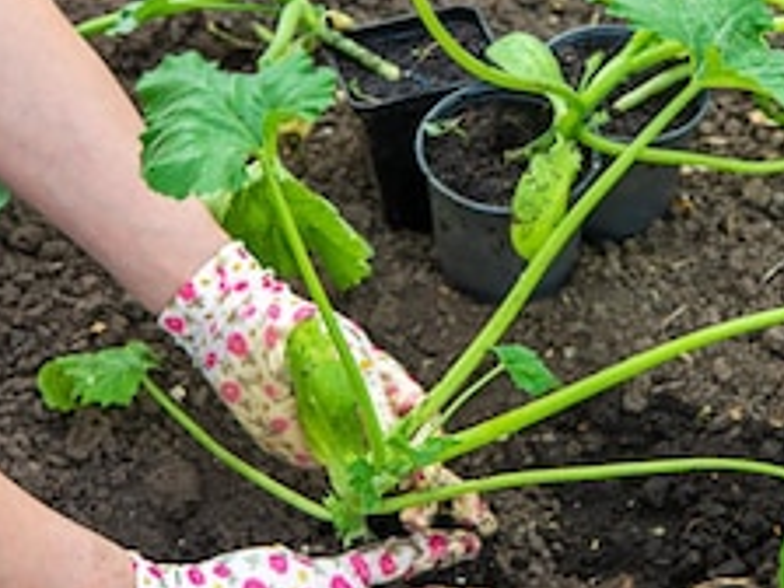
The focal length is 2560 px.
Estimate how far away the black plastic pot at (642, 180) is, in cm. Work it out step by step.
Edge pixels: (621, 22), (621, 242)
Real span ~ 22.3 cm
Span in pixels = 242 - 22 = 220 px
Depth = focal length * real span / span in pixels = 2560 * 22.3 / 220 = 259.5 cm
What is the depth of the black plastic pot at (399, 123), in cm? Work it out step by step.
Edge pixels: (462, 5), (392, 229)
Real span ~ 23.9 cm
Span in pixels = sqrt((462 - 392)**2 + (229 - 5)**2) = 235 px
Depth = focal length * real span / span in pixels = 2560 * 23.9 / 235 = 260.4 cm
